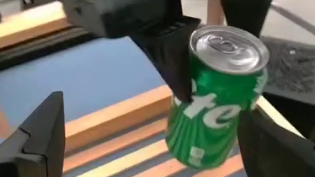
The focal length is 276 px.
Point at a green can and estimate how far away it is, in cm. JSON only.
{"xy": [212, 95], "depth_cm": 18.5}
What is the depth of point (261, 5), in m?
0.205
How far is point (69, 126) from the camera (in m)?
0.318
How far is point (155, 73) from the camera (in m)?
0.410
